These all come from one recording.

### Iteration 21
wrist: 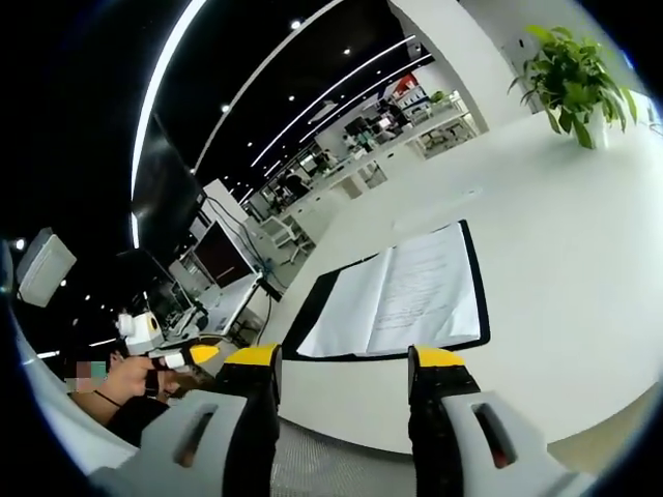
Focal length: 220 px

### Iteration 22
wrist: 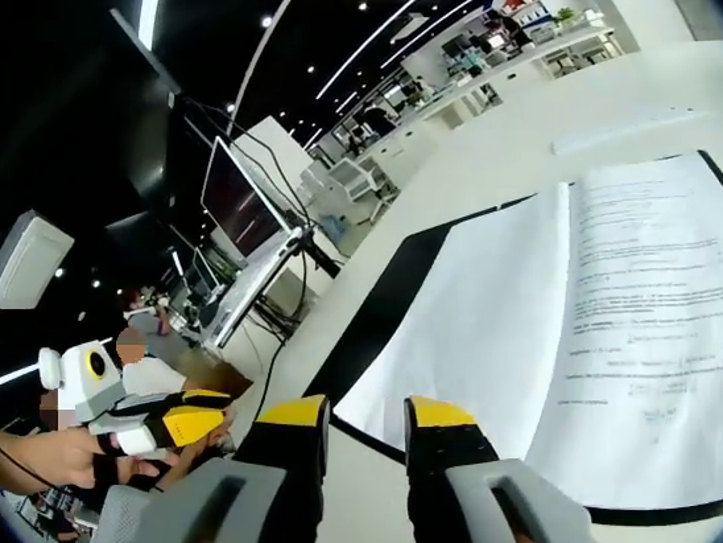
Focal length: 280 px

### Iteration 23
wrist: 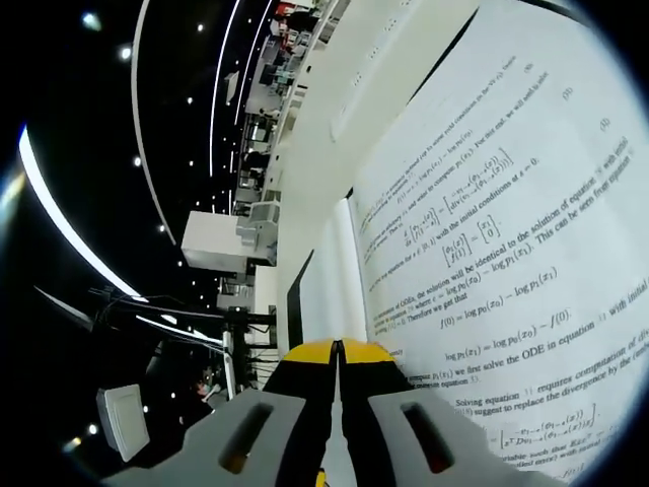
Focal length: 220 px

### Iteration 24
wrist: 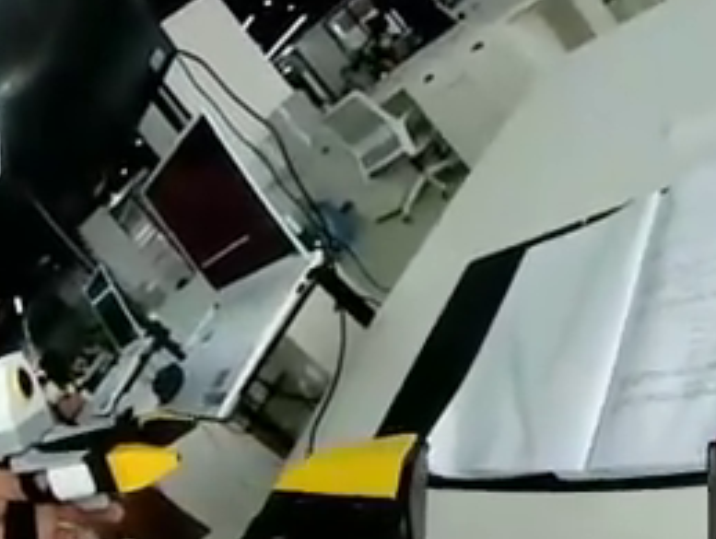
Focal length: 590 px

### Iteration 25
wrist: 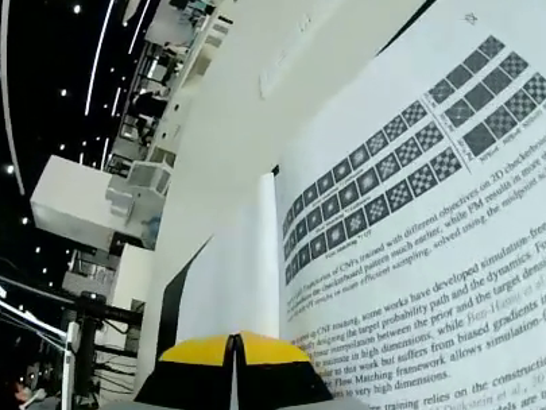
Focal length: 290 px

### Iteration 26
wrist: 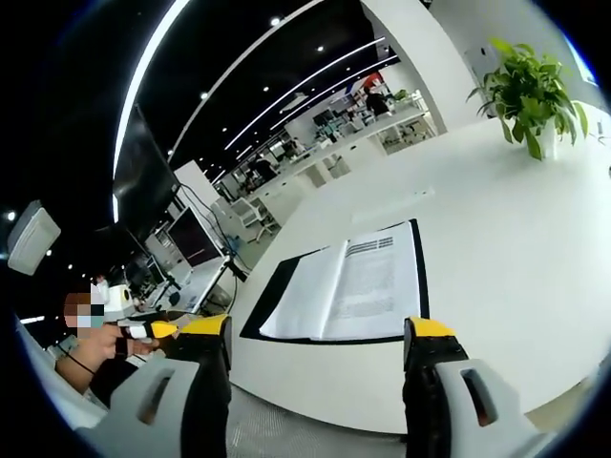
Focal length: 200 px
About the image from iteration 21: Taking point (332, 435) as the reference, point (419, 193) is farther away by 0.511 m.
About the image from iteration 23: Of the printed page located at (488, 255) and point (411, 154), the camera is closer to the printed page located at (488, 255).
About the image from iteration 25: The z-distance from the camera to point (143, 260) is 1.798 m.
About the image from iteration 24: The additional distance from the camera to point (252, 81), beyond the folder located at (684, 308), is 4.274 m.
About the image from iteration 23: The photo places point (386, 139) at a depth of 0.110 m.
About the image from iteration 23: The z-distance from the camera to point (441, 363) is 0.060 m.
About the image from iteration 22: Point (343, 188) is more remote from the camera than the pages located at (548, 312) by 3.211 m.
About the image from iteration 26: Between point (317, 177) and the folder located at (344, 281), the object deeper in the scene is point (317, 177).
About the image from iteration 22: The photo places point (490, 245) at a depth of 0.286 m.
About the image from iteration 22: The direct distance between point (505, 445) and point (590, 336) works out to 0.085 m.
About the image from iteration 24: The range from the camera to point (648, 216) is 0.480 m.
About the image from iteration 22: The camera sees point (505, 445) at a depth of 0.122 m.
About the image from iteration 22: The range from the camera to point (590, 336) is 0.126 m.
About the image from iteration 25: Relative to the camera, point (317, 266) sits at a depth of 0.106 m.
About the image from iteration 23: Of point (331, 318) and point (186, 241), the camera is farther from point (186, 241).
